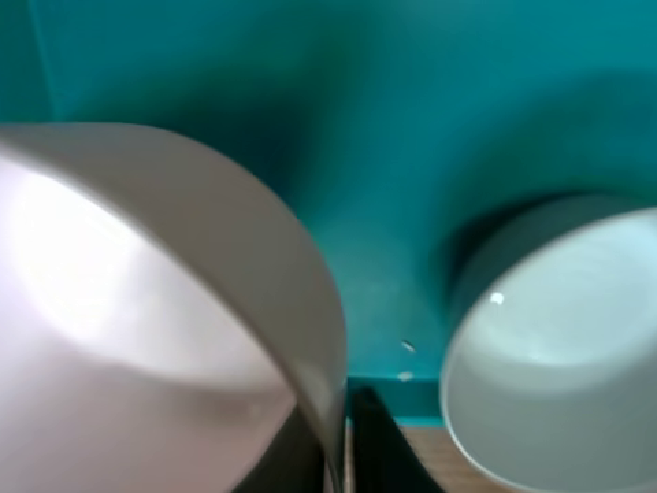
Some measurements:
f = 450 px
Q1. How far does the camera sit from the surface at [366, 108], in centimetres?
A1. Approximately 15.6 centimetres.

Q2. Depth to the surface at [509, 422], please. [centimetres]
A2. Approximately 18.9 centimetres.

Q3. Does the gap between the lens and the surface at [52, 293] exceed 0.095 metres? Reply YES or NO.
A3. YES

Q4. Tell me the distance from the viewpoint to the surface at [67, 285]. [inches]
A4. Maybe 5.2 inches.

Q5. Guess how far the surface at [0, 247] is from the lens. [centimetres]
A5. Its depth is about 11.7 centimetres.

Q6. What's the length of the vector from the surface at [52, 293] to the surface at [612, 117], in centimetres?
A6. The distance is about 19.1 centimetres.

